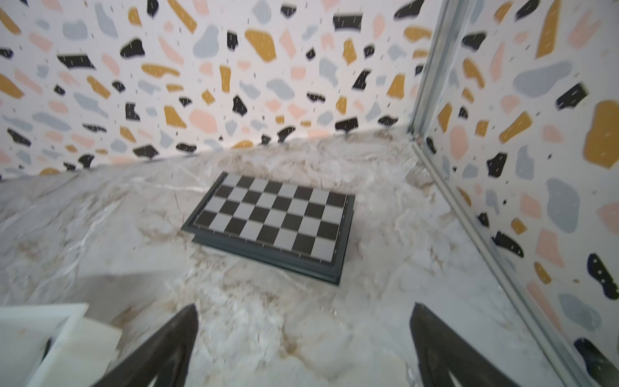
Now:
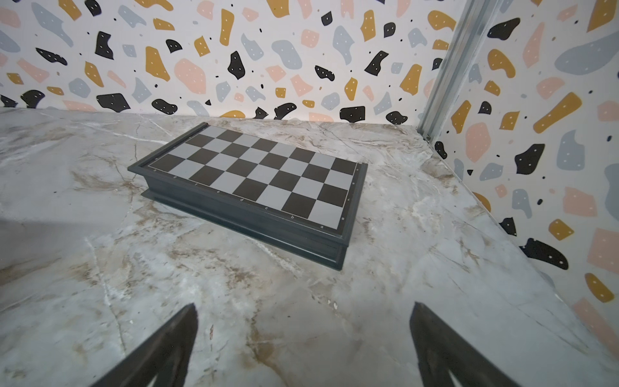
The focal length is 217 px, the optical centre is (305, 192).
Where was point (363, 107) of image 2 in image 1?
[355, 118]
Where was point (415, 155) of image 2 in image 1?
[401, 165]
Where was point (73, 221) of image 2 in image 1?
[153, 270]
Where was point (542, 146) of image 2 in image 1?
[505, 155]
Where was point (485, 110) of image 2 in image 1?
[463, 115]
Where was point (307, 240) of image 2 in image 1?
[312, 268]
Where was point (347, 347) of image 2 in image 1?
[343, 340]
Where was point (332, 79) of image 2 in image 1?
[323, 101]
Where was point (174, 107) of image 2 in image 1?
[194, 147]
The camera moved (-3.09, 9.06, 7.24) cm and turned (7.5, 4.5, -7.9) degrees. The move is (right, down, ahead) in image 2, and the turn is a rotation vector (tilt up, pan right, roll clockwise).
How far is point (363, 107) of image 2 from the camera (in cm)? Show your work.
Match in image 1: (355, 118)
Lens distortion: small
Without the rotation = (355, 118) rotated by (-7.5, -4.5, 7.9) degrees = (343, 155)
Disparity in y = 155 - 107 = 48 px
Pixels from centre = 155 - 192 = -37 px
Depth = (focal length × move down - pixels from centre × move ahead) / disparity = (217 × 9.06 - (-37) × 7.24) / 48 = (1966.02 - (-267.88)) / 48 = 2233.9 / 48 = 46.5 cm
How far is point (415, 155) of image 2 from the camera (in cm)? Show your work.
Match in image 1: (401, 165)
Lens distortion: small
Without the rotation = (401, 165) rotated by (-7.5, -4.5, 7.9) degrees = (382, 206)
Disparity in y = 206 - 155 = 51 px
Pixels from centre = 206 - 192 = 14 px
Depth = (focal length × move down - pixels from centre × move ahead) / disparity = (217 × 9.06 - 14 × 7.24) / 51 = (1966.02 - 101.36) / 51 = 1864.66 / 51 = 36.6 cm
